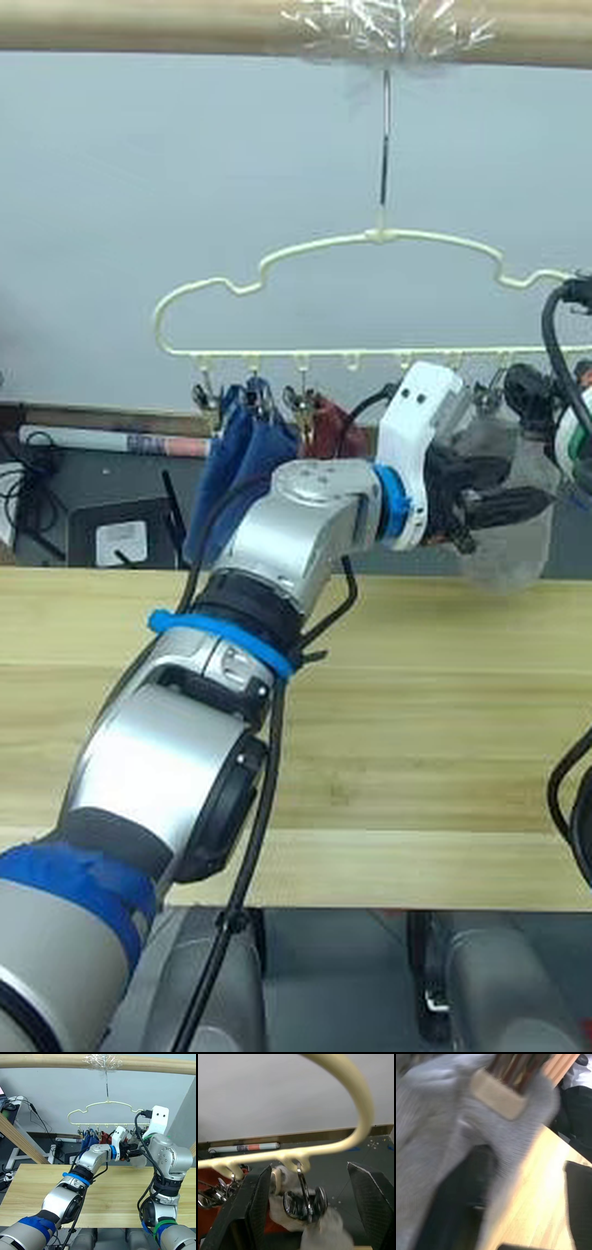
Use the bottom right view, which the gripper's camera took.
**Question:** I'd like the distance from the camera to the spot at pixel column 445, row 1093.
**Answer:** around 92 mm

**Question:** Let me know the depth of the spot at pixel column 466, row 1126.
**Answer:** around 92 mm

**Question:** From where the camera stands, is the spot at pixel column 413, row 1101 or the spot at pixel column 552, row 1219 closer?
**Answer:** the spot at pixel column 413, row 1101

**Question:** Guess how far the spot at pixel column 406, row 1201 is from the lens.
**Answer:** around 97 mm

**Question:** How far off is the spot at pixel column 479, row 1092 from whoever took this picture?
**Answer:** around 90 mm

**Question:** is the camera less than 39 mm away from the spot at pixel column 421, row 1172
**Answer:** no

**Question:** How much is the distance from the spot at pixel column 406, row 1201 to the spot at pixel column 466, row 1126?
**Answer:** around 39 mm

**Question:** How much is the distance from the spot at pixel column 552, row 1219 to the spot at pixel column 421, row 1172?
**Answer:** around 274 mm

